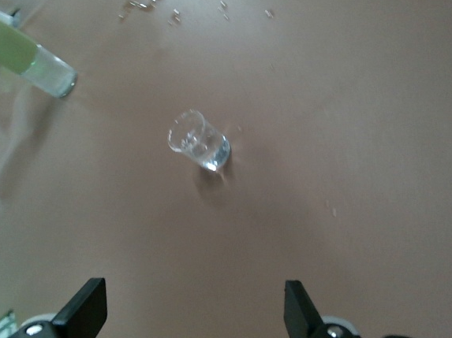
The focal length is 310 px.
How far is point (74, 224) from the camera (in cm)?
46.6
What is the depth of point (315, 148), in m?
0.306
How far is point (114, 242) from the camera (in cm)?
40.8
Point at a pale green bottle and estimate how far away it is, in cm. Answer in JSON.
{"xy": [19, 51], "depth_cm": 54.0}
